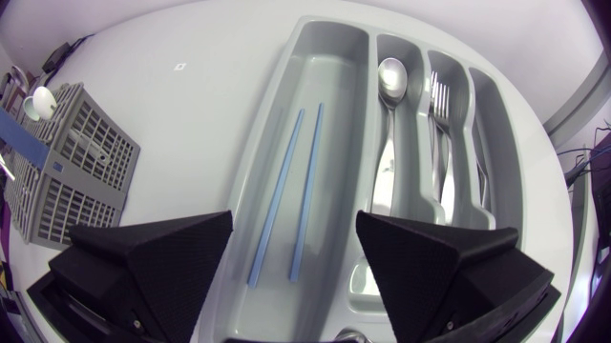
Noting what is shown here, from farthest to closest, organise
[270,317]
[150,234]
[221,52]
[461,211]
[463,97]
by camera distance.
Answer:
[221,52], [463,97], [461,211], [270,317], [150,234]

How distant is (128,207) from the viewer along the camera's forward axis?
0.183 metres

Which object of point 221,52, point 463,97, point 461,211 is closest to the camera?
point 461,211

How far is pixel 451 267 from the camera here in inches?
1.58

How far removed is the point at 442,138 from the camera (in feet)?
0.681

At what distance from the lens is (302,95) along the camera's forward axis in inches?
9.28

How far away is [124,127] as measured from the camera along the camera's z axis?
0.756 ft

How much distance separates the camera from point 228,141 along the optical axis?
215 mm

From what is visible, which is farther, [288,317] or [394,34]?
[394,34]

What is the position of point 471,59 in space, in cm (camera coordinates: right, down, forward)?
(35.0, -20.3, 29.4)

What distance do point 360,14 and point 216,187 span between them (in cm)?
38.5

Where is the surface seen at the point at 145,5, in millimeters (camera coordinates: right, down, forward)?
(-442, -456, 391)

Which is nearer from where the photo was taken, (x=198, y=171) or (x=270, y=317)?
(x=270, y=317)

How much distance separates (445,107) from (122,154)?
0.381 metres

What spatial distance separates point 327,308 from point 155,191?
0.641 feet

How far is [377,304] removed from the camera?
0.127m

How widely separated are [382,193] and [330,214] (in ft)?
0.170

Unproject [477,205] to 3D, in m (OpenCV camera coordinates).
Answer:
(0.173, 0.043, 0.151)

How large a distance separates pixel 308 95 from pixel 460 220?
8.30 inches

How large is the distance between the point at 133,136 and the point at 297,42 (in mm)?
233

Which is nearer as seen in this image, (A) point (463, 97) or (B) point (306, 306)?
(B) point (306, 306)

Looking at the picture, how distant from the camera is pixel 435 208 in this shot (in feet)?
0.448

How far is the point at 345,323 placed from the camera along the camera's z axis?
11.0 cm
